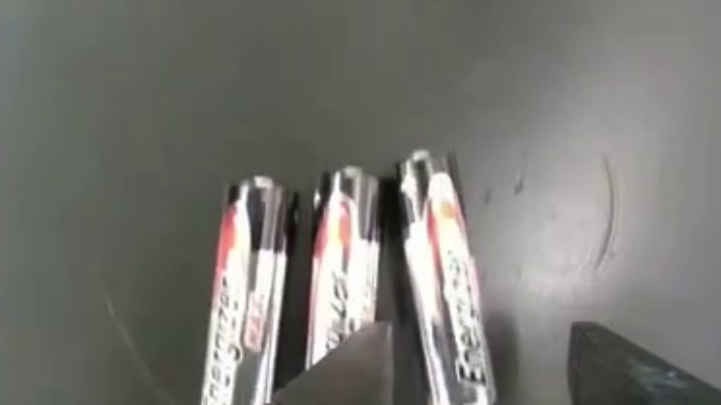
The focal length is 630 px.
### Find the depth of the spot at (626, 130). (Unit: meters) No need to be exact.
0.15

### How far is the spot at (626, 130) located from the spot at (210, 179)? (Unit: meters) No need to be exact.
0.10

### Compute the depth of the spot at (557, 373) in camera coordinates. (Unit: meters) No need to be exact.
0.14

